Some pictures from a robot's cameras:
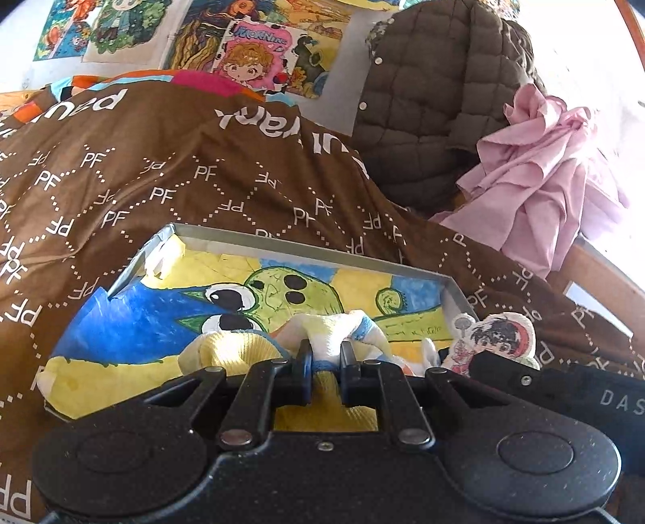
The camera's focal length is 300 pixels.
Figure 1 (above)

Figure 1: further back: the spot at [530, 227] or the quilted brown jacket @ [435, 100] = The quilted brown jacket @ [435, 100].
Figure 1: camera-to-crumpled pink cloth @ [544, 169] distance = 341 mm.
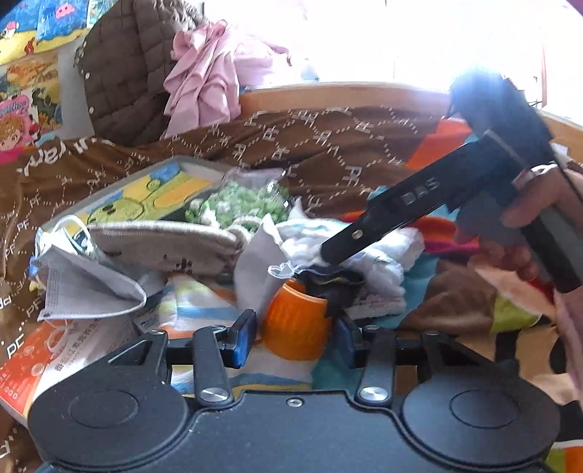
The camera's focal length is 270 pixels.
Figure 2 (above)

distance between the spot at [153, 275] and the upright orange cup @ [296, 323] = 123 mm.
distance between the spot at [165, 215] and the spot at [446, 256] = 327 mm.
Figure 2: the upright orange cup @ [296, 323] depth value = 139 mm.
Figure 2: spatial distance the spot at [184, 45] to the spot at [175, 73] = 93 mm.
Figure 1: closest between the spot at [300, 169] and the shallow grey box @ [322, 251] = The shallow grey box @ [322, 251].
